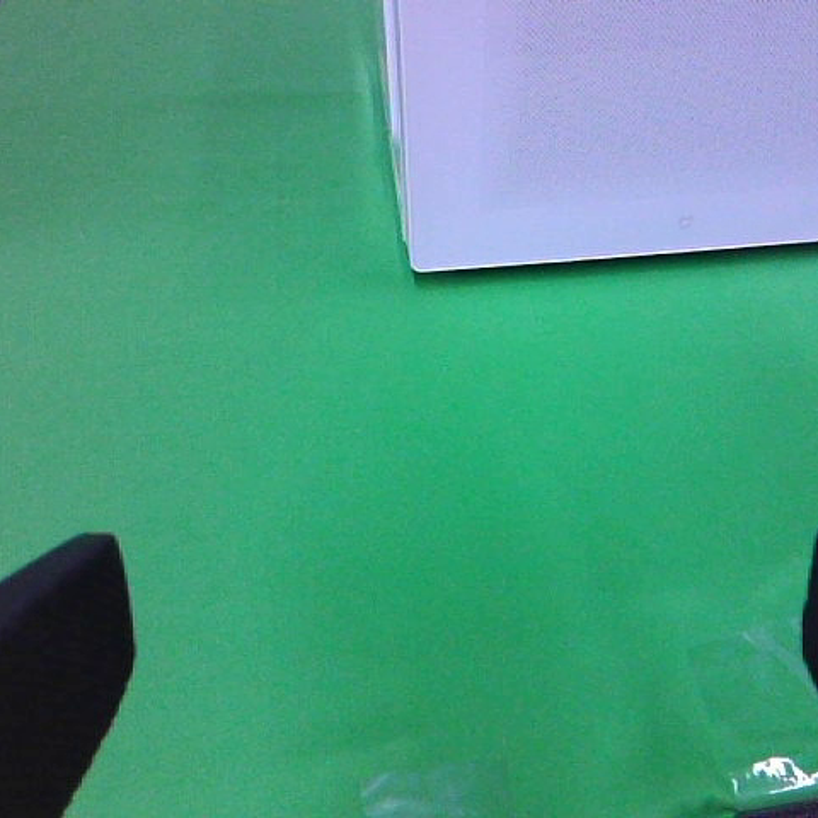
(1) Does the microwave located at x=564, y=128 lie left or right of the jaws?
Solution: right
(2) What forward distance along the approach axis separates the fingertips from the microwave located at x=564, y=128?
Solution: approximately 35.7 cm
